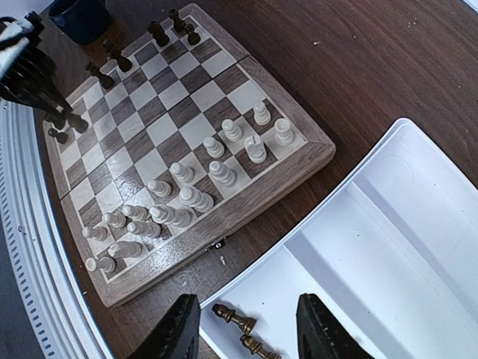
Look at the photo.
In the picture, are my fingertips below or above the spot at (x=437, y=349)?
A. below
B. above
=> B
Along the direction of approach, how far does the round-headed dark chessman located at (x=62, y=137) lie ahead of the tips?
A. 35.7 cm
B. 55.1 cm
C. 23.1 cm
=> C
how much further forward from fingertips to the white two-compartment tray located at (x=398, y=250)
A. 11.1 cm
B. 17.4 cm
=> A
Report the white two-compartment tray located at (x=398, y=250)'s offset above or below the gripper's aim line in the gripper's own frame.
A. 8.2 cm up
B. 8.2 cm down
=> B
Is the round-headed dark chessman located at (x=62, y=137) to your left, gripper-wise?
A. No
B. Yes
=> B
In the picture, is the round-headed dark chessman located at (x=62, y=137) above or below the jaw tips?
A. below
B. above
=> B
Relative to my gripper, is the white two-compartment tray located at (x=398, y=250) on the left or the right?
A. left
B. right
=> B
